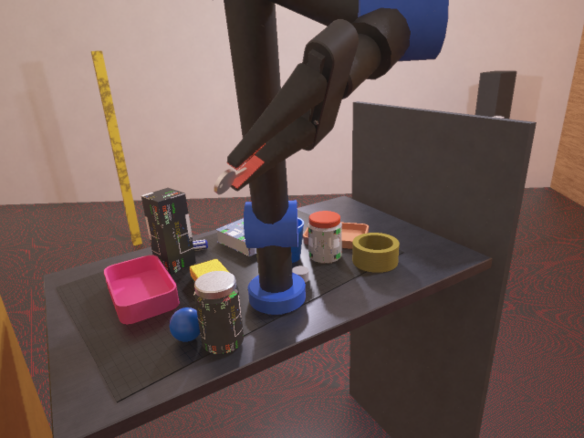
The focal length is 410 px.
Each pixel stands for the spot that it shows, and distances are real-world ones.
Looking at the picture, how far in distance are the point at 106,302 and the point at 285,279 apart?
37.5 cm

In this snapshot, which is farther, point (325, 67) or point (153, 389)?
point (153, 389)

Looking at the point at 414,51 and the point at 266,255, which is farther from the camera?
the point at 266,255

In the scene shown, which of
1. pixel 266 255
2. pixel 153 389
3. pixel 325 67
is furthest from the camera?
pixel 266 255

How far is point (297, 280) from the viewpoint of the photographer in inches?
31.64

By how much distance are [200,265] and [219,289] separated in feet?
0.921

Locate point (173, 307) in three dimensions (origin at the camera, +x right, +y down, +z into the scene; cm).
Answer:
(-23.0, 17.2, 79.0)

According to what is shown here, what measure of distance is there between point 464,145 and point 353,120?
40.7cm

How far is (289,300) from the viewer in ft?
2.469

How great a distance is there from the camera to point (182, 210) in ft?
2.948

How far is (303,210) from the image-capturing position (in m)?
1.250

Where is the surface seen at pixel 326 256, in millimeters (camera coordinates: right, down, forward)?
(76, 85, 918)

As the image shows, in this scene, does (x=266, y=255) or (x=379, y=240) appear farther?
(x=379, y=240)

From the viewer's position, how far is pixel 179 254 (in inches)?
36.22

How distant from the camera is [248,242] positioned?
718 mm

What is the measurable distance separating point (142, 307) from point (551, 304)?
7.452 feet

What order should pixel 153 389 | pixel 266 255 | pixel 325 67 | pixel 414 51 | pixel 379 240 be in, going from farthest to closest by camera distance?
pixel 379 240, pixel 266 255, pixel 153 389, pixel 414 51, pixel 325 67

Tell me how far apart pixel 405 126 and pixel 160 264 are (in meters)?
0.723

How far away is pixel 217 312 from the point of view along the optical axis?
630mm

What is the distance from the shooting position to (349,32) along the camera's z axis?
0.355 meters

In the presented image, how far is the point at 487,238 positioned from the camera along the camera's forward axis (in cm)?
97.3

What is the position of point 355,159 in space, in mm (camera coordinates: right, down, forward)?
(204, -192, 1324)

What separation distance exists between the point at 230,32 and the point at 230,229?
0.592m
